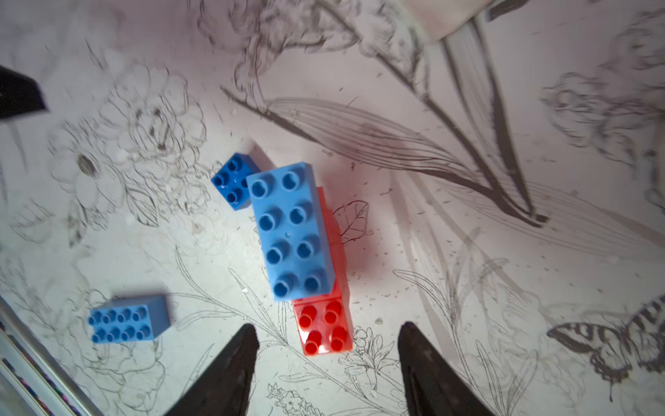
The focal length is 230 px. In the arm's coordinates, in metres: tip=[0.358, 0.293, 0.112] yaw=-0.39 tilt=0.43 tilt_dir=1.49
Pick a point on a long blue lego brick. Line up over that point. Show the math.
Long blue lego brick: at (282, 189)
Going straight down, the gripper lands at: (339, 289)
Offset right in the image: about -0.027 m
Offset up in the image: about 0.056 m
Image right, in the arm's axes = (cos(yaw), sin(yaw)) = (cos(-0.39), sin(-0.39)) = (0.925, -0.380)
Image up, in the arm's axes = (-sin(yaw), cos(yaw)) = (0.380, 0.925)
Move = offset right * image right + offset up * image up = -0.027 * (0.925, -0.380) + 0.056 * (0.380, 0.925) = (-0.004, 0.062) m
New position = tip + move = (0.358, 0.293) + (-0.004, 0.062) = (0.354, 0.355) m
Length of the move = sqrt((-0.004)^2 + 0.062^2) = 0.062 m
Already lined up (within 0.02 m)? 0.062 >= 0.02, so no
